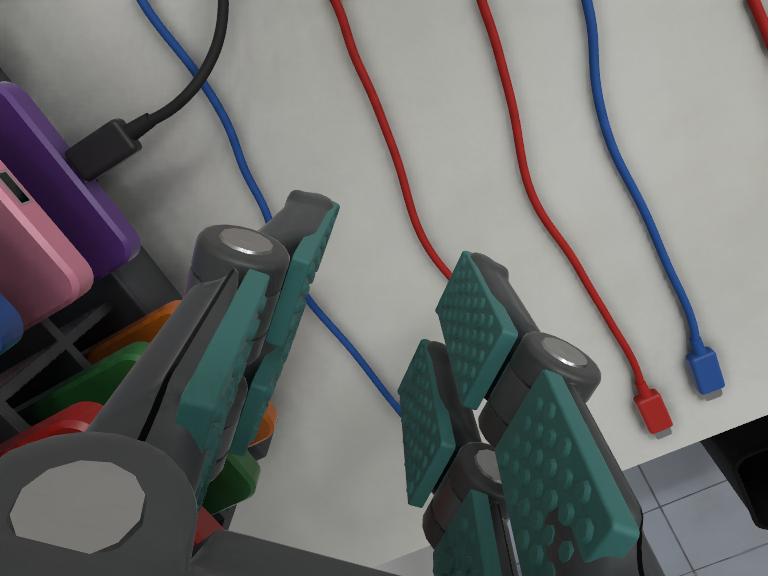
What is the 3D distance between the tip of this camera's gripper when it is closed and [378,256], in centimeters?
10.2

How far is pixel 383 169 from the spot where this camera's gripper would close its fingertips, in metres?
0.104

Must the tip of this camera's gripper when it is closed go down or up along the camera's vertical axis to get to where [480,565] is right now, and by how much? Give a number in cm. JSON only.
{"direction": "down", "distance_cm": 3.5}

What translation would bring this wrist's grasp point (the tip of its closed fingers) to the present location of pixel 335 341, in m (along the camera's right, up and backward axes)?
(-0.020, -0.015, -0.116)

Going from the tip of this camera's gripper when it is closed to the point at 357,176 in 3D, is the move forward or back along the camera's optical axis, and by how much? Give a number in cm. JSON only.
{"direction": "forward", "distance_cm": 8.4}

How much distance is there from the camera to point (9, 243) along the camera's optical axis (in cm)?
14.6

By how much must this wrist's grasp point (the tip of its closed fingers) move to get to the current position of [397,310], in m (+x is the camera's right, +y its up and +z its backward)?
(0.010, 0.001, -0.110)

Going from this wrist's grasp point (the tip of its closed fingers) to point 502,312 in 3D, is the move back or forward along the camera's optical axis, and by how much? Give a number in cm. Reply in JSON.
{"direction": "back", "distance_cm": 2.4}

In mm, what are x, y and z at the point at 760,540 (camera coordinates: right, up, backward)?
(1019, -684, -1343)

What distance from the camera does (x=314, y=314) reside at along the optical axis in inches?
9.41

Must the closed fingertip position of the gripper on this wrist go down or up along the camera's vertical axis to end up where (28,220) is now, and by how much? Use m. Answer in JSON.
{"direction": "up", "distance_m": 0.032}

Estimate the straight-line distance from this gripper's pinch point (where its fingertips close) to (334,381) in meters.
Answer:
0.132

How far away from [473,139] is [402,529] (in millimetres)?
225

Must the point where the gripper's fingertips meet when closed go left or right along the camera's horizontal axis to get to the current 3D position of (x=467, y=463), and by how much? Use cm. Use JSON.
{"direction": "right", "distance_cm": 2.1}

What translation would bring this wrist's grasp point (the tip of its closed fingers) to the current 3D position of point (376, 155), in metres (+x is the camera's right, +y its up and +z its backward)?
(0.001, 0.068, -0.081)

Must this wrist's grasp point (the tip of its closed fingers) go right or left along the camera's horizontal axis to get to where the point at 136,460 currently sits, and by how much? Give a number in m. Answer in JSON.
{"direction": "left", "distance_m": 0.016}

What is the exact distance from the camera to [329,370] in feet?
0.825

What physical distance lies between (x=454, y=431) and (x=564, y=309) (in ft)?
0.465

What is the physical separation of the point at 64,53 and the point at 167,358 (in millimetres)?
196

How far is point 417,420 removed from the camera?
5.04 inches
